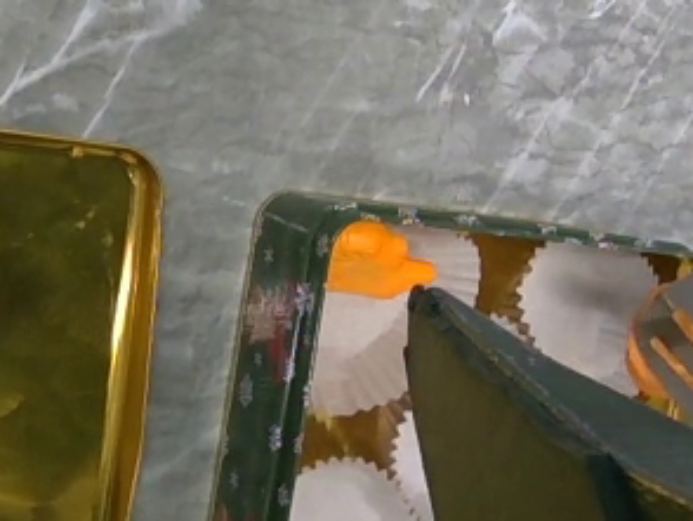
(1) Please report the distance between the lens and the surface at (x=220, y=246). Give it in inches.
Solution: 13.0 inches, roughly.
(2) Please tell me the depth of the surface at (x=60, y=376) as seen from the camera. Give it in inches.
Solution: Estimated at 12.1 inches.
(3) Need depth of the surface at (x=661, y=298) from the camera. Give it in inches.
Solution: That's 12.9 inches.
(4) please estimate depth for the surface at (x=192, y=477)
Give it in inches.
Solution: It's 13.4 inches away.
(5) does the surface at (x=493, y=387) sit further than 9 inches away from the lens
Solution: no
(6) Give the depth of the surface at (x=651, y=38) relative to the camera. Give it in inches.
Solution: 16.0 inches.
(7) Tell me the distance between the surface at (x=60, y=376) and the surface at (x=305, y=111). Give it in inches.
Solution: Roughly 5.0 inches in a straight line.
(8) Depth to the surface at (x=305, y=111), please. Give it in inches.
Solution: 13.2 inches from the camera.
